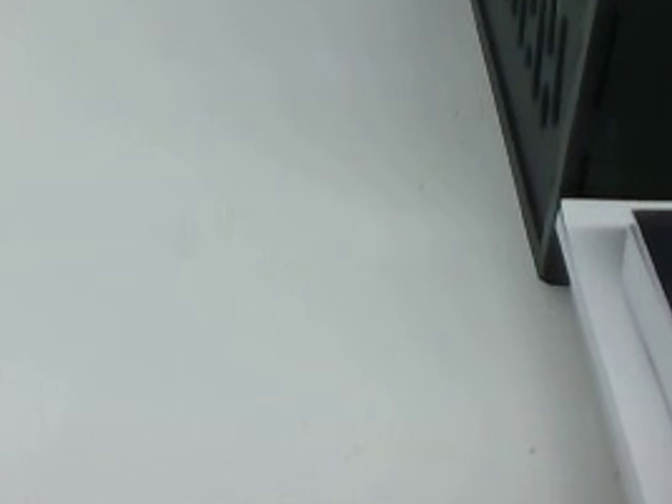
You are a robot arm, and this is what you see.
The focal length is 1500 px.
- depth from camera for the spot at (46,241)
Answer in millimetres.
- About 394 mm
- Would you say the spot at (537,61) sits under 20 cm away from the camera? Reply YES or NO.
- NO
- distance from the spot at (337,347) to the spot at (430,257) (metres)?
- About 0.044 m
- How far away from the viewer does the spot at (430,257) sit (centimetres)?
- About 39.8 cm
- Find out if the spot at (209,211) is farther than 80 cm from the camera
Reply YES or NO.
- NO
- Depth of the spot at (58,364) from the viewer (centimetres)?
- About 35.8 cm
